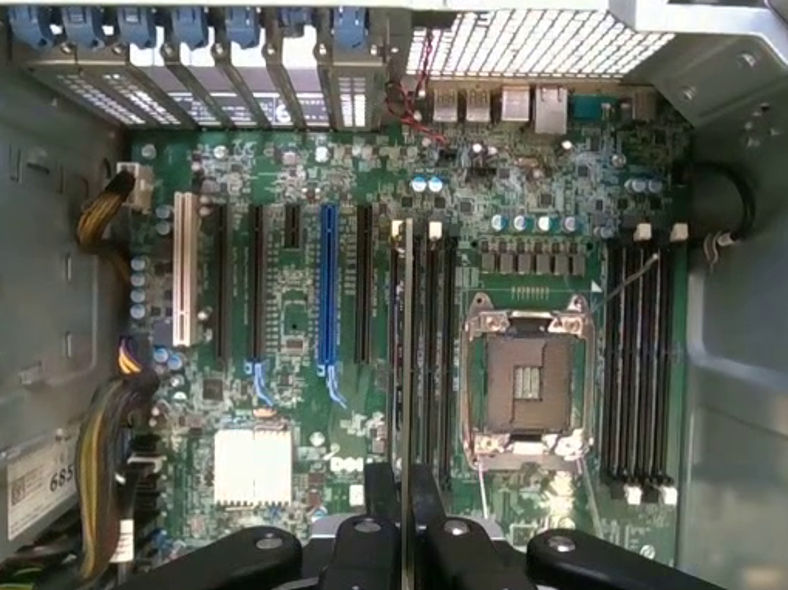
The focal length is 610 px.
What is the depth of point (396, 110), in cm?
33.8
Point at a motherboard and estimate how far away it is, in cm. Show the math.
Pixel: (453, 298)
Endpoints: (128, 321), (683, 328)
Size in pixels = sqrt((683 - 128)^2 + (328 - 321)^2) = 555 px
Real size ≈ 32.1 cm
Depth = focal length * real size / size in pixels = 610 * 32.1 / 555 = 35.3 cm
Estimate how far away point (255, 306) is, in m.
0.347
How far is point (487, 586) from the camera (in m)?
0.086
